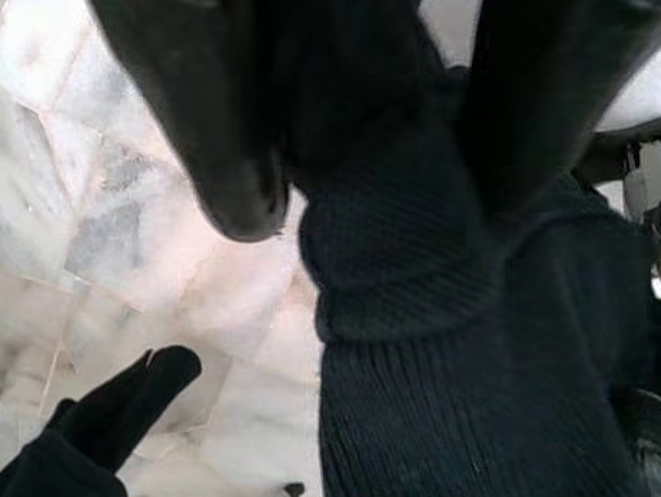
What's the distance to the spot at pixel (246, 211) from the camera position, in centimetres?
Approximately 8.9 cm.
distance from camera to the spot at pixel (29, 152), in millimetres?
It's 869 mm away.
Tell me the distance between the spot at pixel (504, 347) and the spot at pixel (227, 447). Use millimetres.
Approximately 1053 mm.
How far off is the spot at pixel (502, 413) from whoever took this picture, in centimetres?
It's about 7.5 cm away.
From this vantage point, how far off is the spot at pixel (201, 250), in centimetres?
The depth is 88.4 cm.
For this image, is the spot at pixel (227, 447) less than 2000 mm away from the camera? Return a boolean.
true
